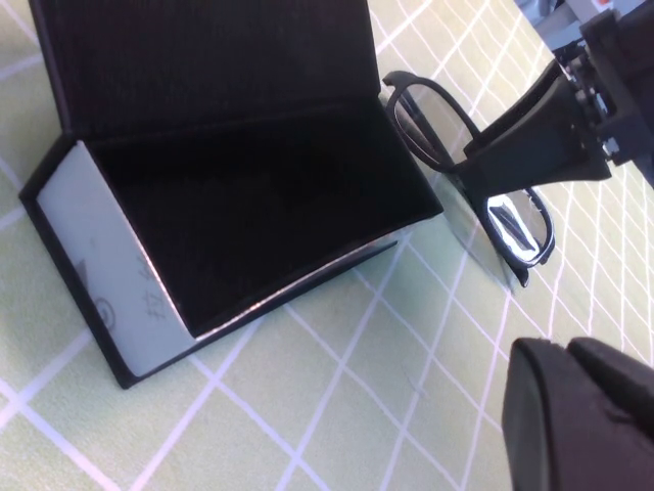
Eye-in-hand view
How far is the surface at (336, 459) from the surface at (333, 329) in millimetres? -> 50
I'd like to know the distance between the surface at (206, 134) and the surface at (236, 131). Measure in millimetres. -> 14
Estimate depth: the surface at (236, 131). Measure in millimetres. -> 207
